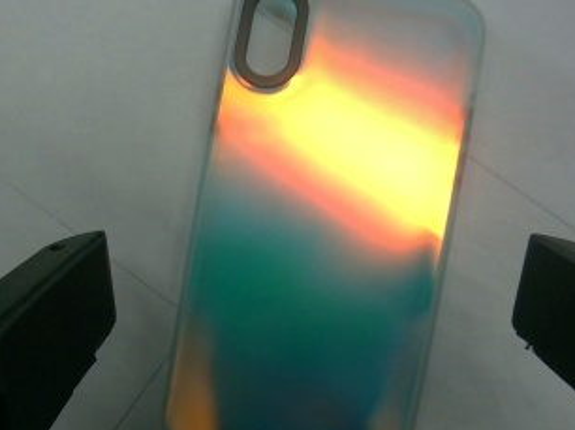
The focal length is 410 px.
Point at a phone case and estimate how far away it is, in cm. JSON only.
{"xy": [327, 245], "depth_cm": 12.9}
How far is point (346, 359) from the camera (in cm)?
12.9
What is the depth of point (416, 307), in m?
0.13
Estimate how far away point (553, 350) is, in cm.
8.1
